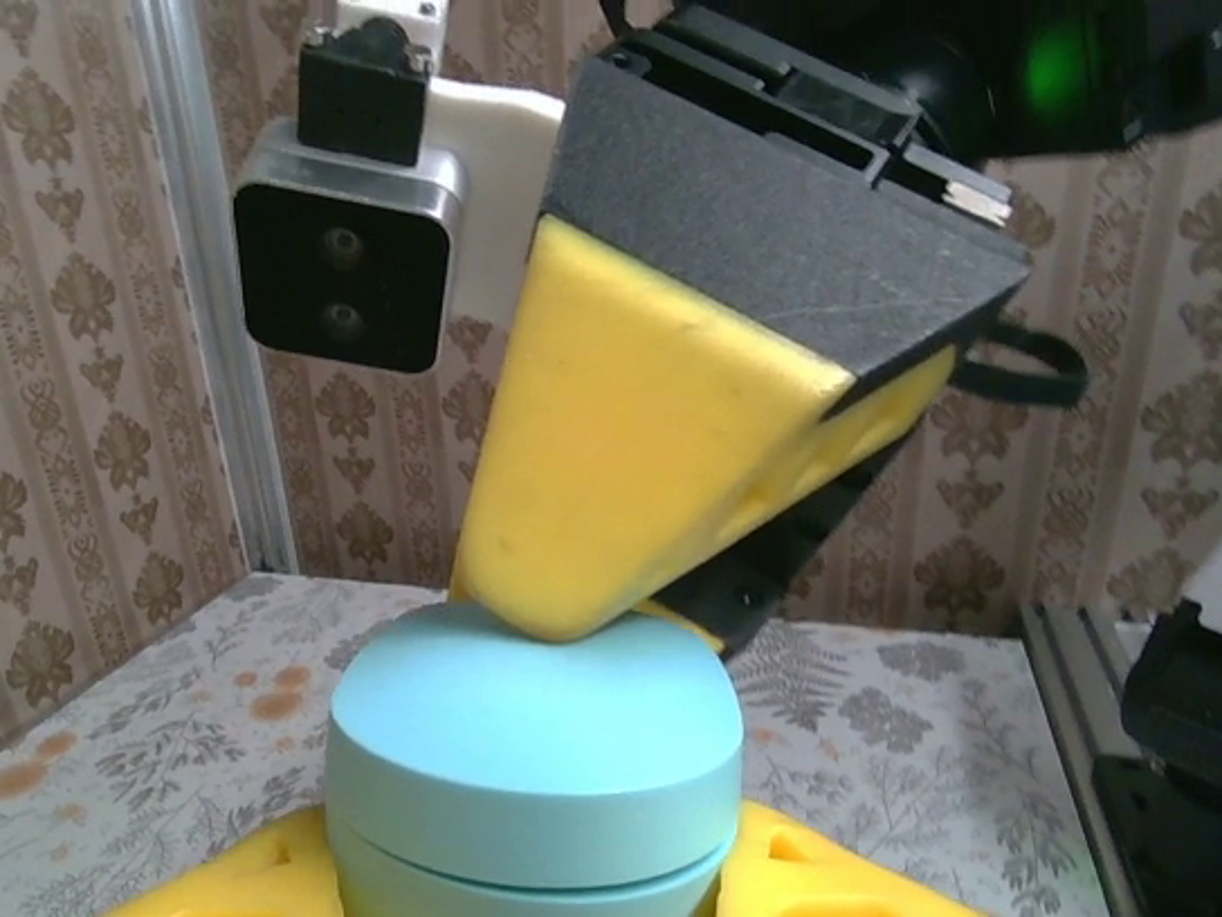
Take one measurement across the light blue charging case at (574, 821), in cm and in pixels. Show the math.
True span: about 3.5 cm
Endpoints: (327, 805), (735, 832)
Apparent span = sqrt((735 - 327)^2 + (832 - 805)^2) = 409 px
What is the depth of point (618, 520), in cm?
8.4
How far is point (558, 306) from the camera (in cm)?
8.3
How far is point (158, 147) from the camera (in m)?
0.793
